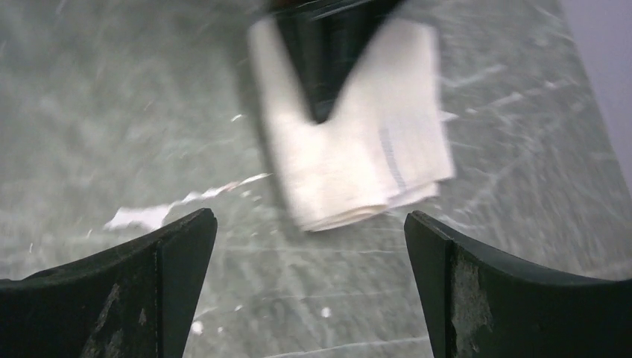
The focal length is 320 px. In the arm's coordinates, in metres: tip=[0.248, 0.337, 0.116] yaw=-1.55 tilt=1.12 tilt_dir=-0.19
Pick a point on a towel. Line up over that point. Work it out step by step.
Towel: pixel (363, 163)
Where the gripper would land: (260, 229)
Gap right in the image ≈ 0.066 m
Gap up in the image ≈ 0.048 m
Image right, in the arm's axes = (cos(yaw), sin(yaw)) = (cos(-1.55), sin(-1.55)) = (0.021, -1.000)
Image up, in the arm's axes = (-sin(yaw), cos(yaw)) = (1.000, 0.021)
Move = gap right × image right + gap up × image up = 0.066 × (0.021, -1.000) + 0.048 × (1.000, 0.021) = (0.049, -0.065) m
New position = tip + move = (0.248, 0.337) + (0.049, -0.065) = (0.297, 0.272) m
Distance to move = √(0.049² + (-0.065)²) = 0.081 m
Lined up before moving (within 0.02 m)? 0.081 ≥ 0.02, so no
